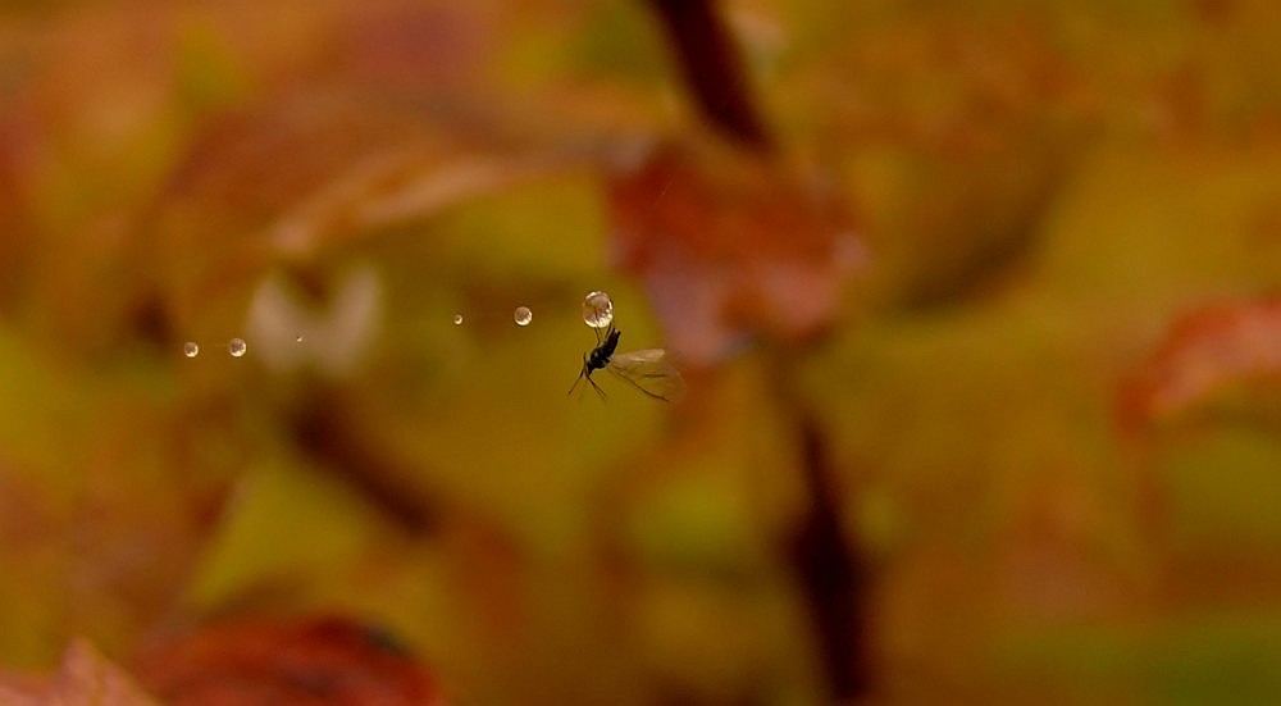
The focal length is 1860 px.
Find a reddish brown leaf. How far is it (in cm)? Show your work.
Position in the image: (730, 247)
Edges: (610, 204), (840, 286)
Size in the image = √((840 − 610)² + (286 − 204)²) = 244 px
True size ≈ 1.5 cm
Depth = focal length × true size / size in the image = 1860 × 1.5 / 244 = 11.4 cm
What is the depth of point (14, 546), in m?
0.126
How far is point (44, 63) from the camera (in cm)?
13.0
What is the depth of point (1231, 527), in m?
0.119
